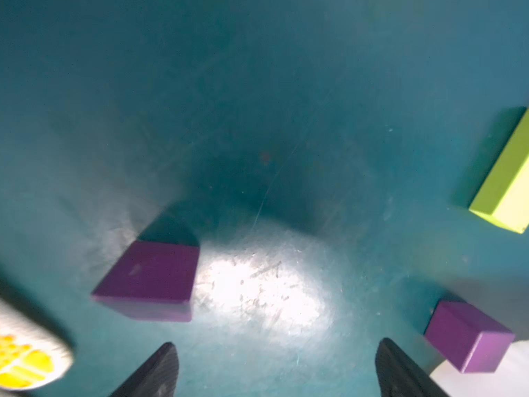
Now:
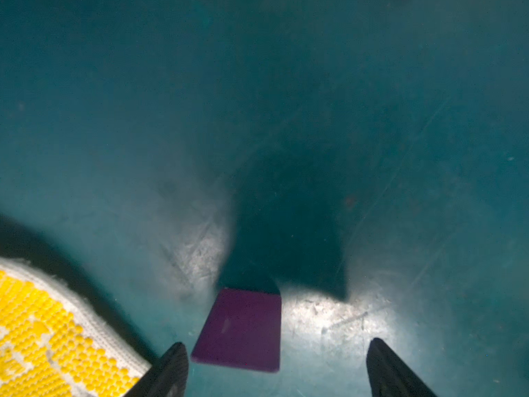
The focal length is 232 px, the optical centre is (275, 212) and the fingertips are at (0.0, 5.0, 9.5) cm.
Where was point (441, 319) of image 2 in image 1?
[339, 265]
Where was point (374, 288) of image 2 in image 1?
[287, 239]
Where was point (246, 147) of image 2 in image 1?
[161, 88]
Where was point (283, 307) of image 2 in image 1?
[201, 258]
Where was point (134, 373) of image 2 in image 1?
[23, 341]
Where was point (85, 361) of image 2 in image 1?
out of view
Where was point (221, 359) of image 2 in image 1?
[125, 295]
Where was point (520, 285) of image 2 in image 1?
[395, 235]
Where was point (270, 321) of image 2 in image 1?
[184, 266]
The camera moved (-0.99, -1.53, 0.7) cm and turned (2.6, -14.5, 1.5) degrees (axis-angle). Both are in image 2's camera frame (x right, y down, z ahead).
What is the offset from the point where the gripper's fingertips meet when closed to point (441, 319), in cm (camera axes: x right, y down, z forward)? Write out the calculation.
Match in image 1: (339, 265)
Lens distortion: small
Without the rotation = (339, 265) rotated by (-2.6, 14.5, -1.5) degrees = (412, 280)
Parallax in y = 280 - 319 = -39 px
Pixels from centre = 280 - 212 = 68 px
Depth = (focal length × move down - pixels from centre × move ahead) / parallax = (232 × (-1.53) - 68 × 0.7) / (-39) = (-354.96 - 47.6) / (-39) = -402.56 / (-39) = 10.3 cm
Right of the camera ≈ 7.4 cm
Down from the camera ≈ 4.4 cm
From the fingertips = (right, down, depth) - fingertips = (7.4, 4.4, 10.3) - (0.0, 5.0, 9.5) = (7.4, -0.6, 0.8) cm
Would closing now pinch that exact spot? no
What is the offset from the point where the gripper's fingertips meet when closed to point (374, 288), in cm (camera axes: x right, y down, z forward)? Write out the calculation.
Match in image 1: (287, 239)
Lens distortion: small
Without the rotation = (287, 239) rotated by (-2.6, 14.5, -1.5) degrees = (349, 250)
Parallax in y = 250 - 288 = -38 px
Pixels from centre = 250 - 212 = 38 px
Depth = (focal length × move down - pixels from centre × move ahead) / parallax = (232 × (-1.53) - 38 × 0.7) / (-38) = (-354.96 - 26.6) / (-38) = -381.56 / (-38) = 10.0 cm
Right of the camera ≈ 4.3 cm
Down from the camera ≈ 3.1 cm
From the fingertips = (right, down, depth) - fingertips = (4.3, 3.1, 10.0) - (0.0, 5.0, 9.5) = (4.3, -1.9, 0.5) cm
Would closing now pinch that exact spot? maybe
